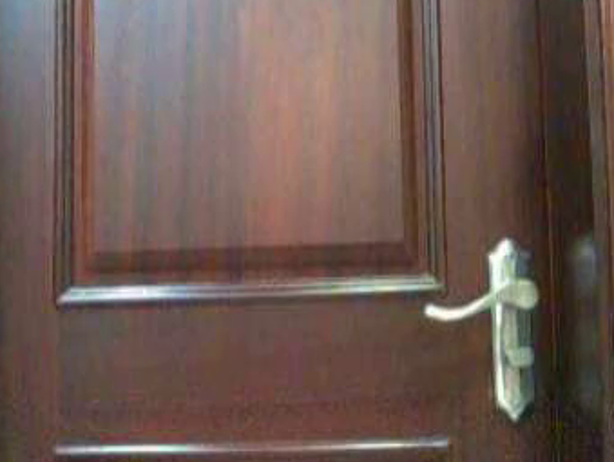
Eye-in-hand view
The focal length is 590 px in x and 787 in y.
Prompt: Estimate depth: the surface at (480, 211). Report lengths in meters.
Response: 0.665 metres

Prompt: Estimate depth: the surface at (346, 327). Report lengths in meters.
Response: 0.644 metres

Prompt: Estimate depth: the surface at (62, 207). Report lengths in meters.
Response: 0.640 metres

